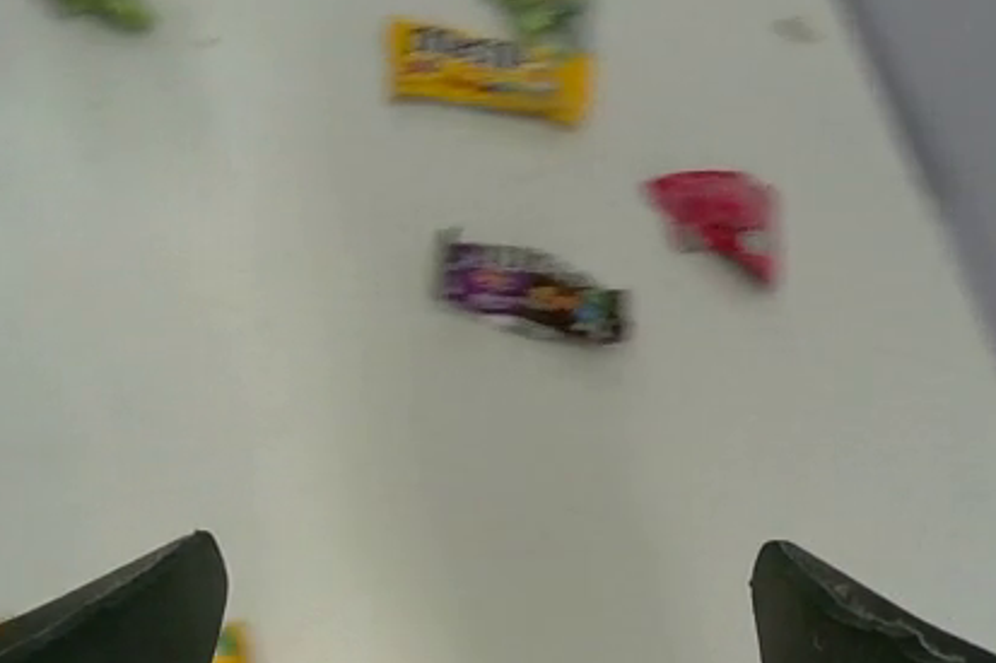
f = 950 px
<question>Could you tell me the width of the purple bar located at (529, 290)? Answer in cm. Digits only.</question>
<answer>4.5</answer>
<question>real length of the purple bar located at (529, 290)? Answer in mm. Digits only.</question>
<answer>119</answer>
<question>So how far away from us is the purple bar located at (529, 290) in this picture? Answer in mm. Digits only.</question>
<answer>562</answer>
